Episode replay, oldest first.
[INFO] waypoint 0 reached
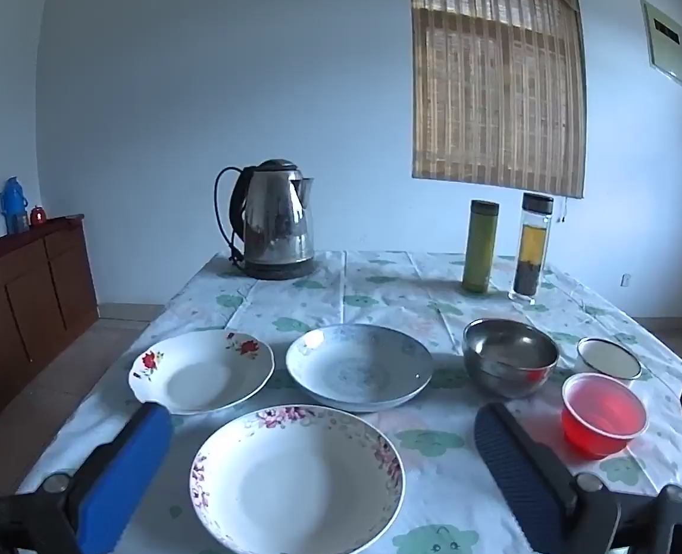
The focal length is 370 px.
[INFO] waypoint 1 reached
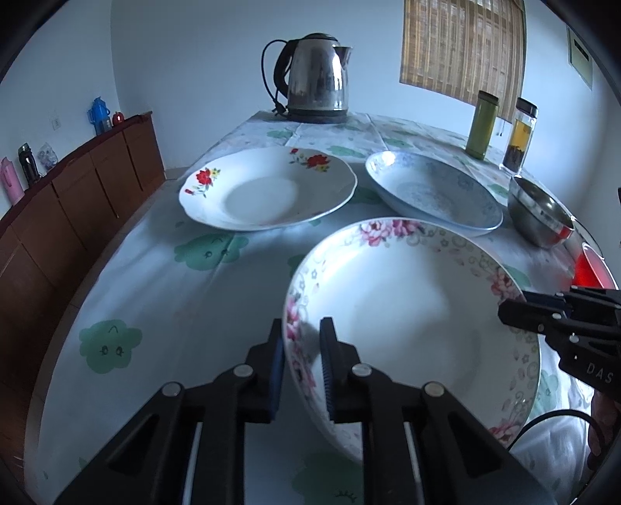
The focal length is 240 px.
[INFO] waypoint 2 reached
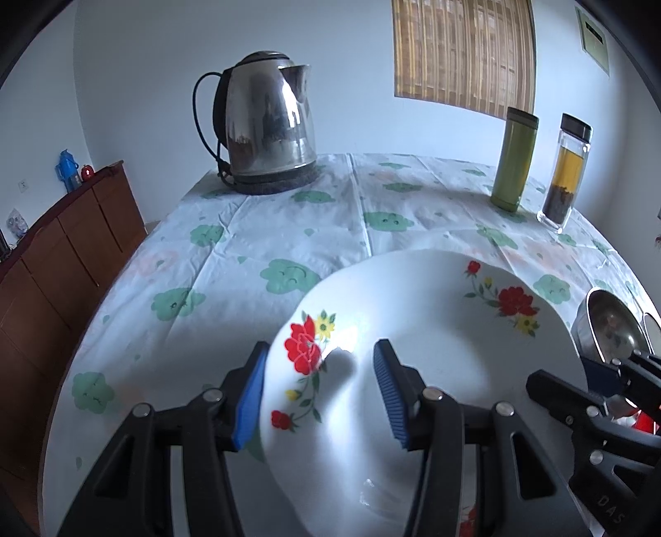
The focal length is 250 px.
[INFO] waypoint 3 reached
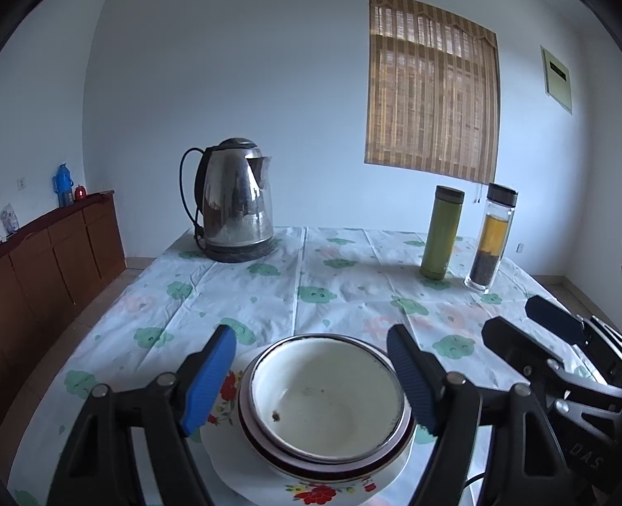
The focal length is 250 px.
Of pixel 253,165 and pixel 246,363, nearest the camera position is pixel 246,363.
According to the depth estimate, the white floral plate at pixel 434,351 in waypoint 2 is 13.7 centimeters from the camera.
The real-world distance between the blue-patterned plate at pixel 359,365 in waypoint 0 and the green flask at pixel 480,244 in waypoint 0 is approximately 40.1 centimeters.
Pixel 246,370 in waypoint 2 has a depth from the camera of 9.3 centimeters.
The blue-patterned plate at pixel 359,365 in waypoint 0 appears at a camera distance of 45.6 centimeters.
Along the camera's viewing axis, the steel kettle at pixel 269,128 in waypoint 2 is 34.3 centimeters out.
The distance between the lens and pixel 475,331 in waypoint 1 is 13.2 centimeters.
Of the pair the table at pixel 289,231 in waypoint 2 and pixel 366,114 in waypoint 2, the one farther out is pixel 366,114 in waypoint 2.
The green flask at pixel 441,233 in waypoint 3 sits 44.5 centimeters from the camera.
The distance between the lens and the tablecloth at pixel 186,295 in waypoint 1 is 15.8 centimeters.
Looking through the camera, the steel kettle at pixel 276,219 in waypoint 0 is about 75.1 centimeters away.
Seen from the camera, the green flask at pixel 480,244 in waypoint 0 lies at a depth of 70.2 centimeters.
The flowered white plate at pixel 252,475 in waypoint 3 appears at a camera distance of 12.3 centimeters.
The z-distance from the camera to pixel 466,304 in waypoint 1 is 14.5 centimeters.
